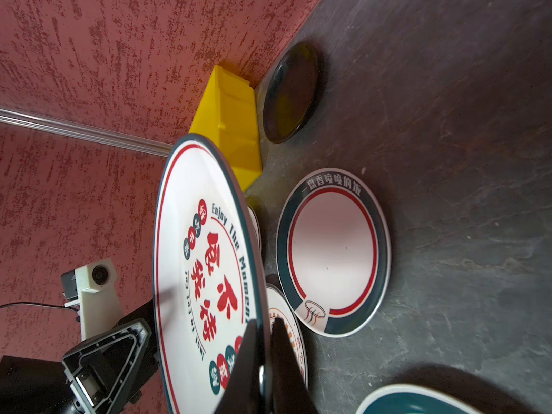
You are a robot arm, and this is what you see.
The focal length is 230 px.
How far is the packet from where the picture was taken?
The camera can't see the packet from here.
Based on this photo, what's the distance between the spot at pixel (213, 380) and the yellow plastic bin at (232, 118)?
40.5 cm.
Which is nearer in depth, the spot at pixel (454, 95) or the spot at pixel (231, 292)?
The spot at pixel (231, 292).
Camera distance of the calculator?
I can't see the calculator here.
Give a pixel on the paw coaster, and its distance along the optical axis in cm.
I can't answer that: there isn't a paw coaster in the photo.
Which is the closer of the two, the spot at pixel (53, 67) or the spot at pixel (450, 317)?
The spot at pixel (450, 317).
